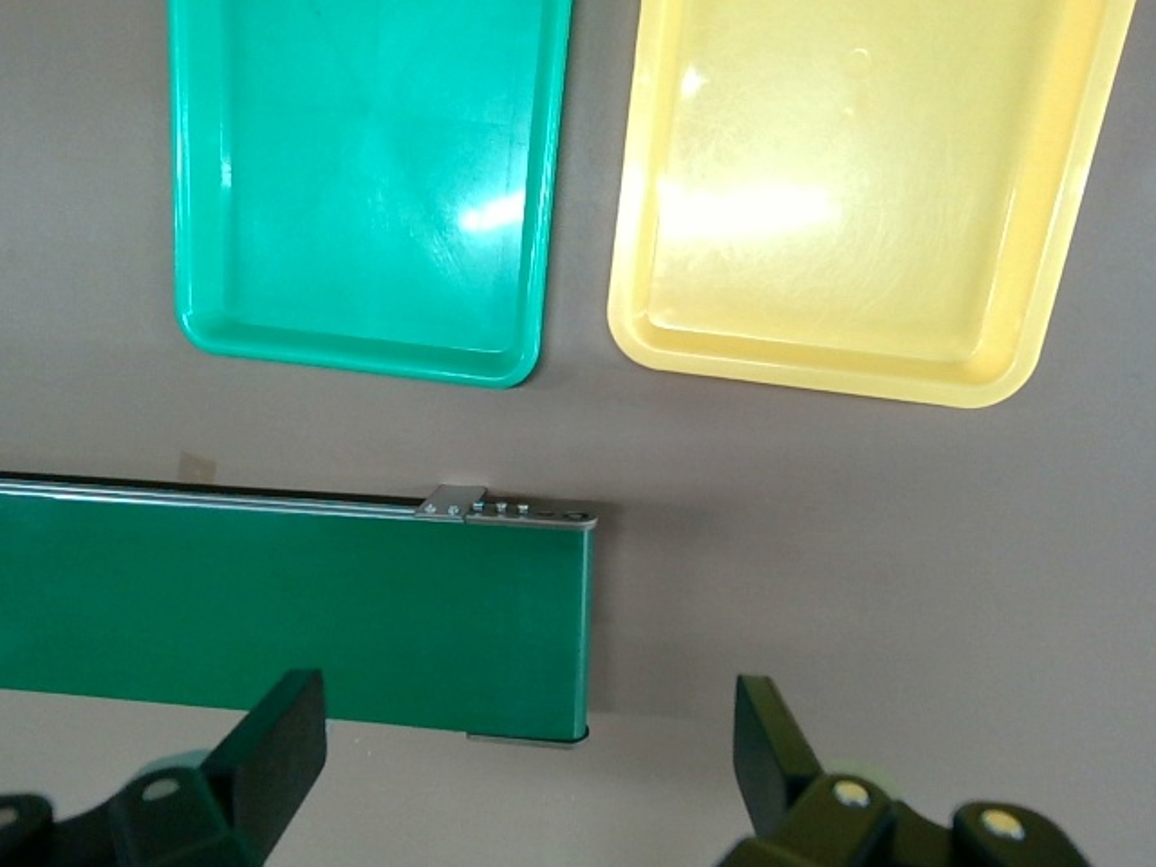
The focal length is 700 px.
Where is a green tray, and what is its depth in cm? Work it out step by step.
Location: (367, 143)
Endpoints: (176, 194), (551, 194)
Span in pixels = 551 - 176 = 375 px
Physical span ~ 25.0 cm
Depth = focal length * physical span / span in pixels = 700 * 25.0 / 375 = 46.7 cm
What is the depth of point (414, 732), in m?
0.557
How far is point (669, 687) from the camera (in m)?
0.525
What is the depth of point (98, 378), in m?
0.519
